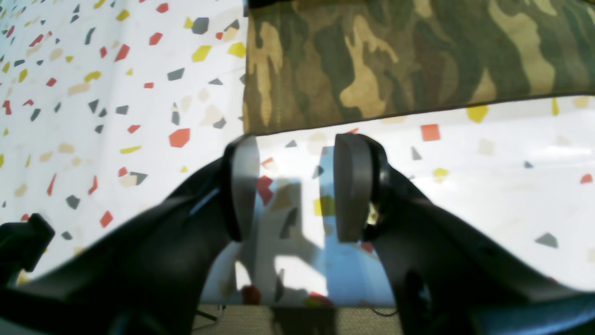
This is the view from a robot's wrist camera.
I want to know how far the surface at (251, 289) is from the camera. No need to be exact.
about 12 cm
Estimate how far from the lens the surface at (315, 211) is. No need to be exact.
about 13 cm
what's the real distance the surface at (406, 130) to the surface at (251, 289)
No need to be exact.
about 11 cm
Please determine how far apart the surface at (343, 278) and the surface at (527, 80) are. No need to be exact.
about 13 cm
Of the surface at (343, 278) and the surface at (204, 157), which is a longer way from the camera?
the surface at (204, 157)
